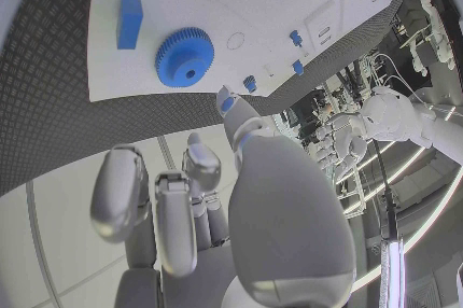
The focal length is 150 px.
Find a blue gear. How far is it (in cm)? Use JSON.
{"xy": [185, 57], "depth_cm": 11.3}
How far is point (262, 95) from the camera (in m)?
0.368
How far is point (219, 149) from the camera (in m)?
1.244
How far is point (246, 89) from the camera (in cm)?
28.5
